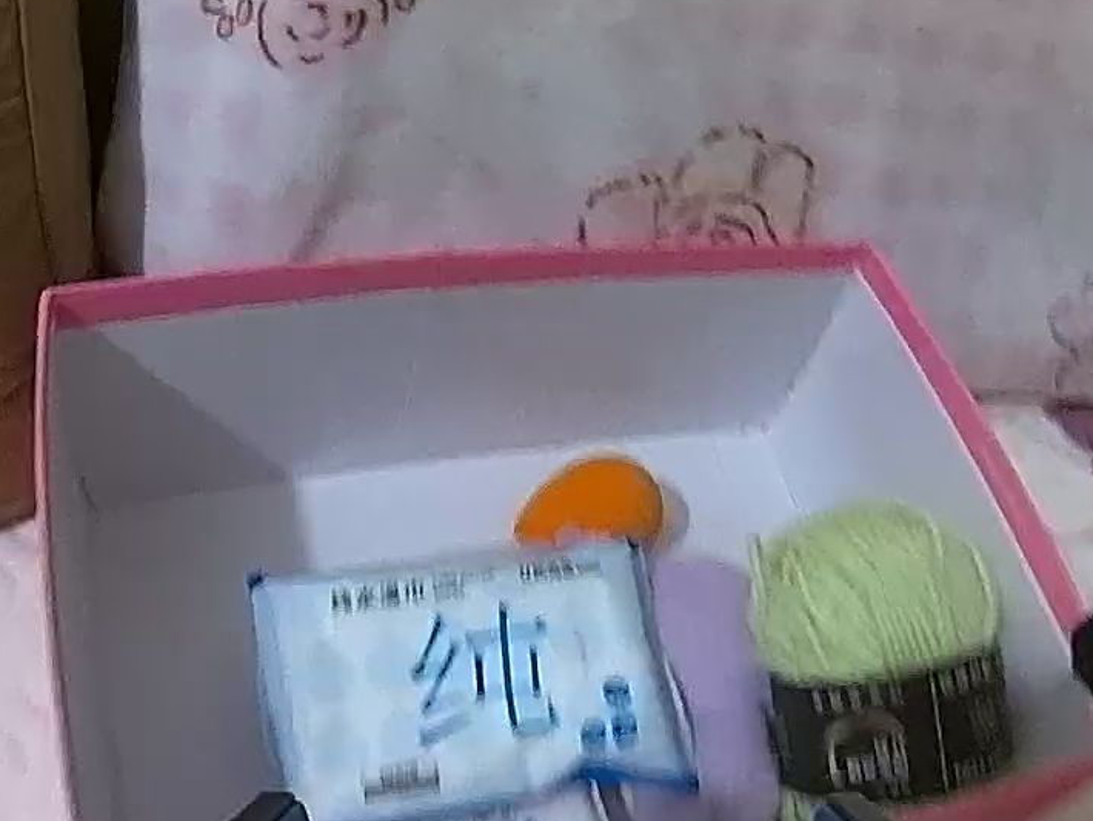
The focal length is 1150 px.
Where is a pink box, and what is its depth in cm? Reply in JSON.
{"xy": [227, 427], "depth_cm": 37.4}
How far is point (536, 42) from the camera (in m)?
0.32
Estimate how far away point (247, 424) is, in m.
0.38
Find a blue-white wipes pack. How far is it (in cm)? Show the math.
Location: (424, 690)
Edges: (264, 712), (660, 651)
Apparent size = sqrt((660 - 264)**2 + (712 - 651)**2) = 401 px
True size ~ 11.7 cm
Depth = focal length * true size / apparent size = 1150 * 11.7 / 401 = 33.6 cm
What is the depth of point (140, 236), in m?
0.35
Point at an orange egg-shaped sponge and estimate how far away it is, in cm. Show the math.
Location: (602, 496)
Edges: (527, 500), (662, 500)
Apparent size = 662 - 527 = 135 px
True size ~ 4.6 cm
Depth = focal length * true size / apparent size = 1150 * 4.6 / 135 = 39.2 cm
